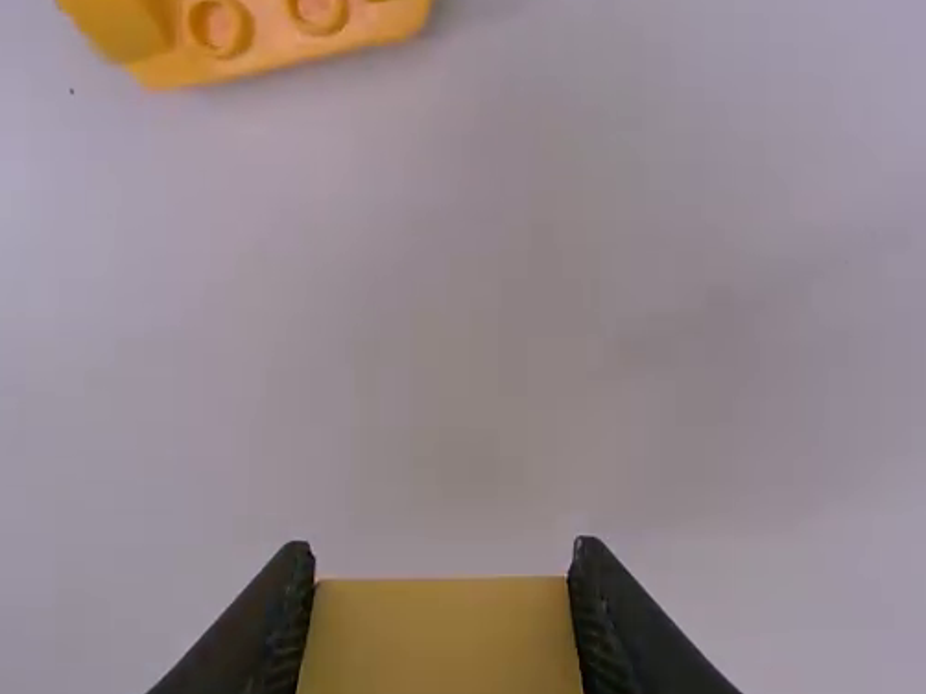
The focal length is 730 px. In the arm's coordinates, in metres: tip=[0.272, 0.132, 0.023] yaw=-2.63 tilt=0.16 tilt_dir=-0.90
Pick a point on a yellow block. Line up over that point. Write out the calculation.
Yellow block: at (439, 663)
Where the gripper would land: (446, 582)
Offset right in the picture: about -0.001 m
Offset up in the picture: about -0.002 m
Picture right, in the arm's axes = (cos(yaw), sin(yaw)) = (cos(-2.63), sin(-2.63)) = (-0.872, -0.490)
Picture up, in the arm's axes = (-sin(yaw), cos(yaw)) = (0.490, -0.872)
Move = offset right * picture right + offset up * picture up = -0.001 * (-0.872, -0.490) + (-0.002) * (0.490, -0.872) = (0.000, 0.002) m
New position = tip + move = (0.272, 0.132) + (0.000, 0.002) = (0.272, 0.134) m
Distance to move = sqrt(0.000^2 + 0.002^2) = 0.002 m
Already lined up (within 0.02 m)? 0.002 < 0.02, so yes
